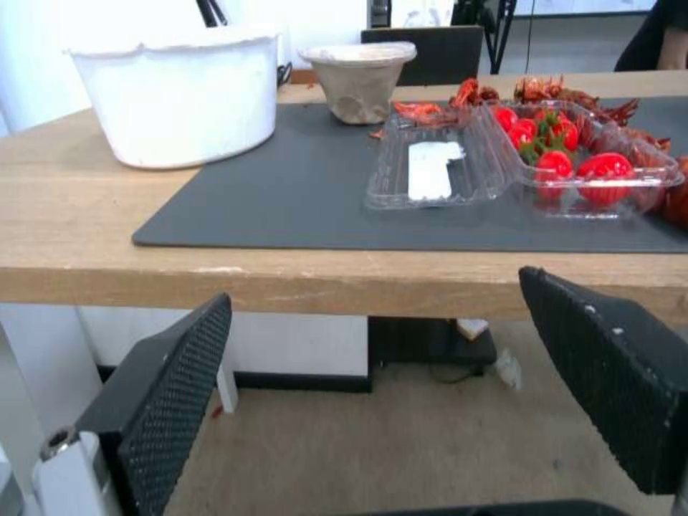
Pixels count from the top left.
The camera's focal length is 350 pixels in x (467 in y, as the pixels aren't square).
**What's the z-distance of the small beige bowl @ (x=358, y=78) from the camera?
a: 15.7 inches
b: 24.6 inches**
a: 15.7 inches

**How long does the big white bowl @ (x=180, y=92) measure from end to end?
a: 13.2 inches
b: 4.1 inches
c: 23.5 inches
d: 7.4 inches**
d: 7.4 inches

**What's the camera depth reading for the big white bowl @ (x=180, y=92)?
a: 12.8 inches
b: 22.0 inches**
a: 12.8 inches

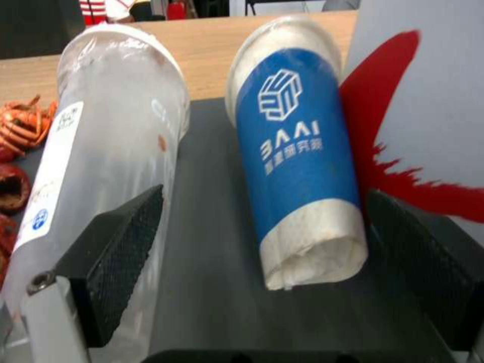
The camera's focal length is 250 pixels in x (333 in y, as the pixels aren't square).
**What's the z-distance of the blue cup @ (x=297, y=150) from the camera?
a: 2.3 inches
b: 5.0 inches**
b: 5.0 inches

**What's the camera depth reading for the bag @ (x=433, y=101)?
a: 4.3 inches
b: 11.4 inches
c: 7.0 inches**
a: 4.3 inches

